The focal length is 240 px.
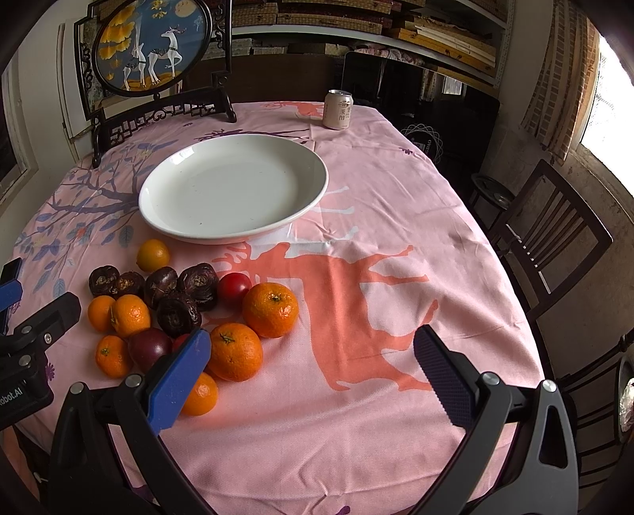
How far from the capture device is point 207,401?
139 millimetres

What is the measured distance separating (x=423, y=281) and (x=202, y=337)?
0.695 feet

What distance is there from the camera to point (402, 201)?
1.080 feet

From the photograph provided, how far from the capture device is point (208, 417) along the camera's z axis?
0.143 m

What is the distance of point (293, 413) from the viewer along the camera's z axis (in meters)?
0.153

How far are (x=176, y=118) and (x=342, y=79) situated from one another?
0.824 m

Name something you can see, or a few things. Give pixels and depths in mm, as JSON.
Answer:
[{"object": "can", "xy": [338, 109], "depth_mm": 467}]

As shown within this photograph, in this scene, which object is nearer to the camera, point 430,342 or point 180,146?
point 430,342

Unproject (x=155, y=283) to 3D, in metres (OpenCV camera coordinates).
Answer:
(-0.137, 0.022, 0.178)

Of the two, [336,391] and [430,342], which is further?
[336,391]

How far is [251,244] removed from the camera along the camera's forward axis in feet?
0.853

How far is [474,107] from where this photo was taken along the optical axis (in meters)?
0.965

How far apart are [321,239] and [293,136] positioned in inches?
11.29

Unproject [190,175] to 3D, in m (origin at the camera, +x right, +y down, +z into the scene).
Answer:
(-0.191, -0.129, 0.328)

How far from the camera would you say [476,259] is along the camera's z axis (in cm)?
26.2

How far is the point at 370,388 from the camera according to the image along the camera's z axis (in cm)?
16.8

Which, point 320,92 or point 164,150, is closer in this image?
point 164,150

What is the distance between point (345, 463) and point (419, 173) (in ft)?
1.409
